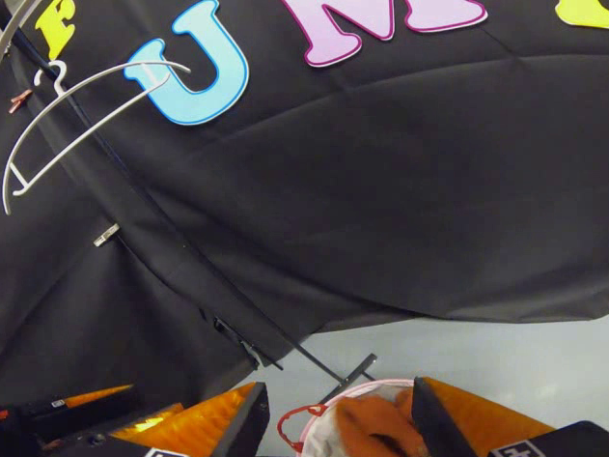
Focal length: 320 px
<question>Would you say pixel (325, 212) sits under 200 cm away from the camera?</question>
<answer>Yes</answer>
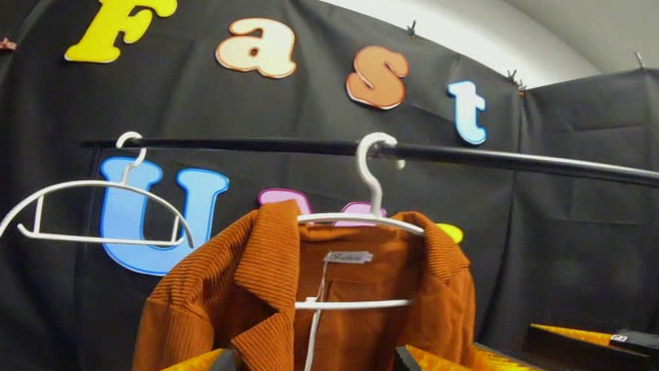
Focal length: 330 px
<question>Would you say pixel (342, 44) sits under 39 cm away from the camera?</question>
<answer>No</answer>
